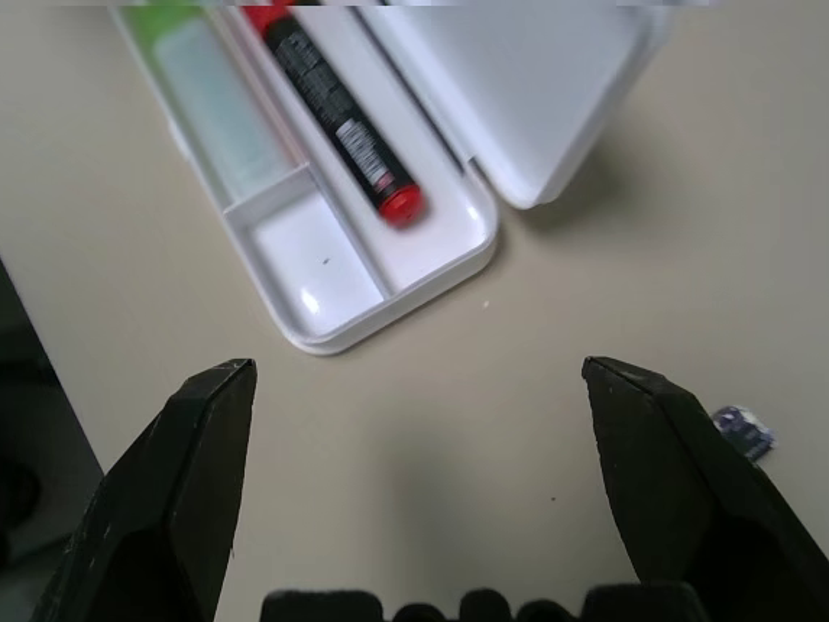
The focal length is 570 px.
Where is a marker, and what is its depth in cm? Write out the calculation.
Location: (363, 151)
Endpoints: (317, 122), (353, 97)
Apparent span = sqrt((353 - 317)^2 + (122 - 97)^2) = 44 px
True span ≈ 1.6 cm
Depth = focal length * true span / apparent span = 570 * 1.6 / 44 = 20.7 cm
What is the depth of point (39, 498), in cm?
96.8
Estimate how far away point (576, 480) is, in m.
0.187
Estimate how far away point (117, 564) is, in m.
0.072
